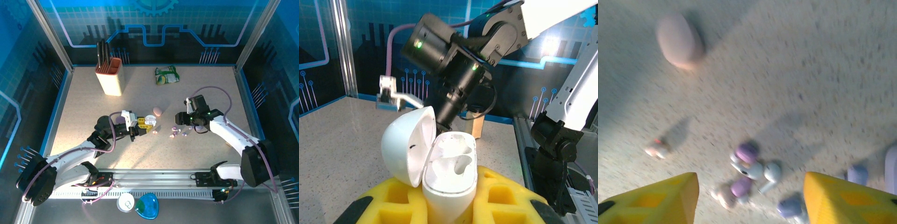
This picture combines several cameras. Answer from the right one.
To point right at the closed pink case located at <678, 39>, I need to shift 7.4 centimetres left and 5.8 centimetres up.
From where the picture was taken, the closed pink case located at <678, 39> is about 18.7 centimetres away.
